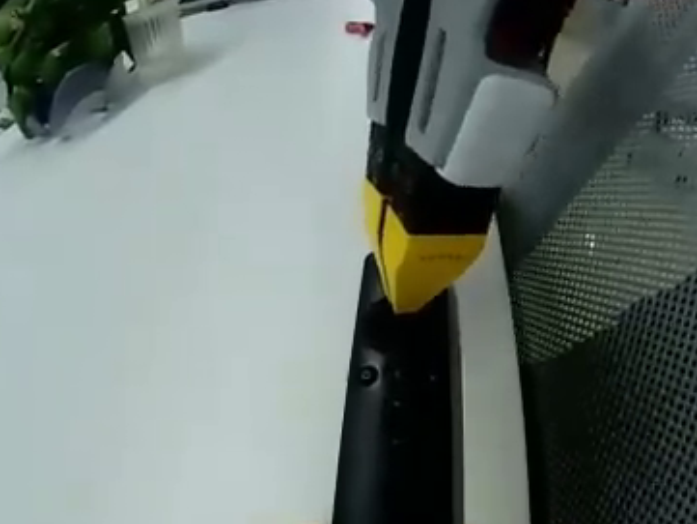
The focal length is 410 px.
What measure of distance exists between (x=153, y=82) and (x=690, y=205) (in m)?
0.656

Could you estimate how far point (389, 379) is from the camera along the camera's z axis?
0.142 m

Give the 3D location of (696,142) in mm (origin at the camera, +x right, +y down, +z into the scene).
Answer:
(133, -55, 113)

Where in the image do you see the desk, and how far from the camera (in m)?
[103,410], 0.159 m

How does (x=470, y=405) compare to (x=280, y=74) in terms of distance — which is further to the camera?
(x=280, y=74)

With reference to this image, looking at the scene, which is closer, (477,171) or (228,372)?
(477,171)

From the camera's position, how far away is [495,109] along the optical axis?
0.084 meters

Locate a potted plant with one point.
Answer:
(74, 18)

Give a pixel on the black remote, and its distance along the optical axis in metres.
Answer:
[394,451], 0.124 metres

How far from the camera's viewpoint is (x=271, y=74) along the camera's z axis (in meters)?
0.458

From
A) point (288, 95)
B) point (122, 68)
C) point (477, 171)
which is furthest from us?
point (122, 68)

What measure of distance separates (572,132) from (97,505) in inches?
11.38

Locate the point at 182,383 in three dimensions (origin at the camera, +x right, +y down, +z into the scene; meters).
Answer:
(-0.076, 0.051, 0.166)

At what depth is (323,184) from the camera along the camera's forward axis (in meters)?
0.264

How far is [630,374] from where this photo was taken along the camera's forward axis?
126 millimetres

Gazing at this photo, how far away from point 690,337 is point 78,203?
0.416 m

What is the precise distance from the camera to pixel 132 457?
142mm

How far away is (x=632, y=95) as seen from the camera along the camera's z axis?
146mm

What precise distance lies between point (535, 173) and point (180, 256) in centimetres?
21.1

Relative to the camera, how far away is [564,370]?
156mm
